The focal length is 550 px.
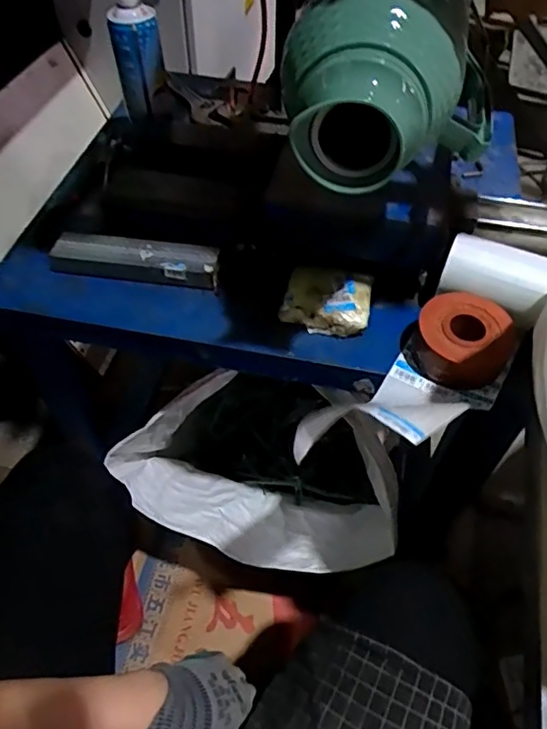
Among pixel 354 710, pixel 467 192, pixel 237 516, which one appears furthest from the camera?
pixel 237 516

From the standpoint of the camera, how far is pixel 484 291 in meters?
0.610

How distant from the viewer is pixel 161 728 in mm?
456

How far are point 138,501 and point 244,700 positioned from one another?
1.206 ft

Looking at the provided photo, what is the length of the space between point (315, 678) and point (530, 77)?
2.279 meters

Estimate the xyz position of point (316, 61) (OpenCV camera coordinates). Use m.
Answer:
(0.031, -0.217, 0.396)

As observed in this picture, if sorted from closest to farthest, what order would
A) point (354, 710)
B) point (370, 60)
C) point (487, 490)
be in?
1. point (370, 60)
2. point (354, 710)
3. point (487, 490)

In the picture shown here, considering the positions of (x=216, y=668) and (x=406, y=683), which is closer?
(x=406, y=683)

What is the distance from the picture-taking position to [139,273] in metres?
0.668

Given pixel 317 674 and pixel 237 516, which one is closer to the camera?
pixel 317 674

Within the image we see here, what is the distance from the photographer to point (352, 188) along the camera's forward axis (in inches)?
16.48

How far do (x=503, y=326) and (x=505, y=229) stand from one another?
0.444ft

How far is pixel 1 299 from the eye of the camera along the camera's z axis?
66.1cm

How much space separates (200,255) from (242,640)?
0.636 m

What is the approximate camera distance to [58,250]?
0.680m

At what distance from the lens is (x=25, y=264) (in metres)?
0.698

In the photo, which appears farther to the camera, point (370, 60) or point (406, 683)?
point (406, 683)

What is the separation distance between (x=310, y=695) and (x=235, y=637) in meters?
0.486

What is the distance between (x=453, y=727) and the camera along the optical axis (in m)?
0.450

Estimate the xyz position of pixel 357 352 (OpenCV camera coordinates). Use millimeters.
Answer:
(96, -13, 633)

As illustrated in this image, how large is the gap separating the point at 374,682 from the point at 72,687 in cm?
24.5

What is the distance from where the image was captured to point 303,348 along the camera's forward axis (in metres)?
0.623

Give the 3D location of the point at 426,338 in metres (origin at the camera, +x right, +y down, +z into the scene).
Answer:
(0.158, -0.026, 0.571)
